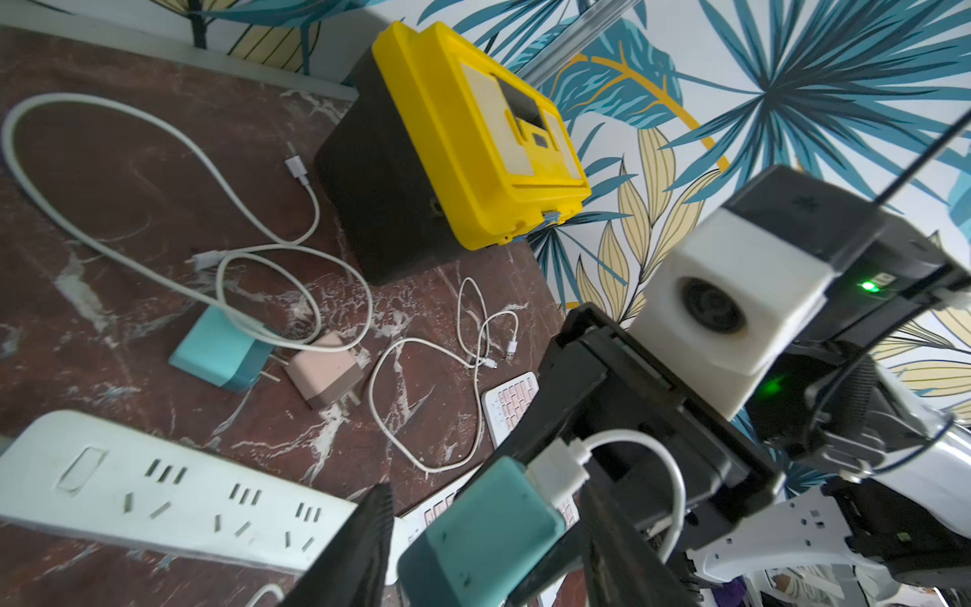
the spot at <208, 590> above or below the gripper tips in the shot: Below.
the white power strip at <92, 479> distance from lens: 16 centimeters.
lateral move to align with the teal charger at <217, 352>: Left 17 centimeters.
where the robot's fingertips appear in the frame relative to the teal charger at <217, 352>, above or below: Below.
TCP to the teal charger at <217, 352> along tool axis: 11 centimeters.
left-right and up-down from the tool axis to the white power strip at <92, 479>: Left 18 centimeters; down 5 centimeters.
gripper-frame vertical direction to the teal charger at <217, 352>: Down.
